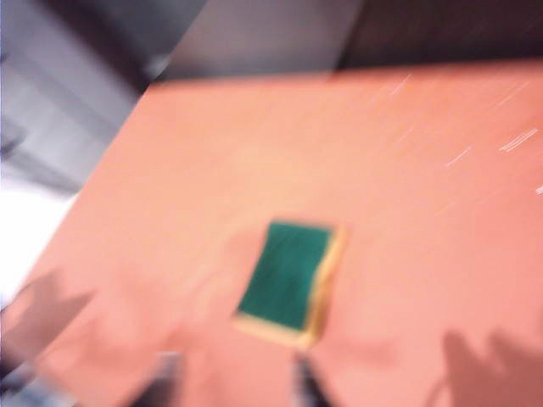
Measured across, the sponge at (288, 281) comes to 6.9 centimeters.
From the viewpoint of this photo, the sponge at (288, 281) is 33.2 centimeters away.
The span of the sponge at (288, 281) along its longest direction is 10.8 centimeters.
